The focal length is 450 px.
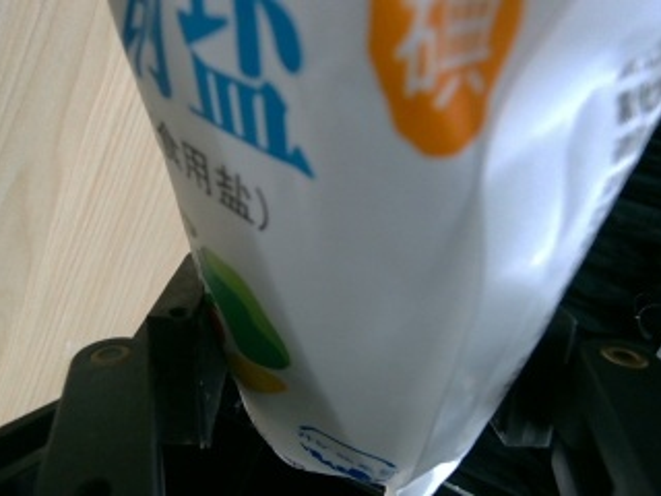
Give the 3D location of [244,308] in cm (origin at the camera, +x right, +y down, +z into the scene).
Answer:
(-1.3, 0.9, 6.8)

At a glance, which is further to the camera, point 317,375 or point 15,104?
point 15,104

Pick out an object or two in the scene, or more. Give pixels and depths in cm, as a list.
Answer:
- bag (395, 238): 5.3 cm

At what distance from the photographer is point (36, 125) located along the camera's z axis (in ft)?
0.601

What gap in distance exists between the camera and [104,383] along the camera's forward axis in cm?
6.1

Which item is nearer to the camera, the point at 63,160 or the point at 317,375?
the point at 317,375

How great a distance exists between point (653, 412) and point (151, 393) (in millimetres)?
66

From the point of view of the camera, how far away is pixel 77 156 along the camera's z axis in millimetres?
215

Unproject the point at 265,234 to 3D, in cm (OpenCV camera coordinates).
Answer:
(-0.8, -0.2, 5.7)

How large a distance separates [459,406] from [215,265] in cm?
4.4

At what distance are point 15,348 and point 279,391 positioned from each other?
22.5cm

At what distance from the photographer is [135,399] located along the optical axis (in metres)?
0.058

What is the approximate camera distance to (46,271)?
22.9 centimetres

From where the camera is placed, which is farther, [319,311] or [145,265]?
[145,265]

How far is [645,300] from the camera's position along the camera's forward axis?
238.0cm

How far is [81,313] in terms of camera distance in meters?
0.279

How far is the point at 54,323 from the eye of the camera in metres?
0.256
